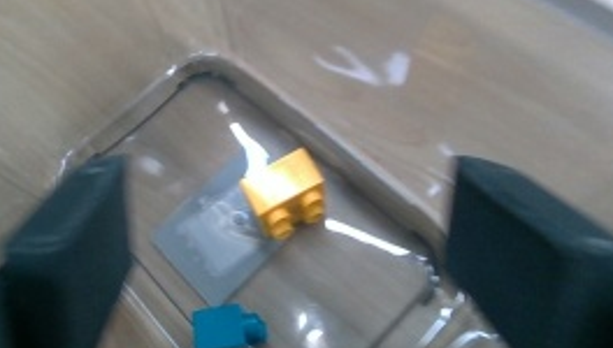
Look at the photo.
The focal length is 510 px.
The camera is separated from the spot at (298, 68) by 26.5 cm.
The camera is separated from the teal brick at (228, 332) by 18.9 cm.
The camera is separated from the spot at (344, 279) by 23.1 cm.
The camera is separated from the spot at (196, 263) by 23.7 cm.
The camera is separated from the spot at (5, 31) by 20.3 cm.
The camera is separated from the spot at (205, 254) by 23.9 cm.
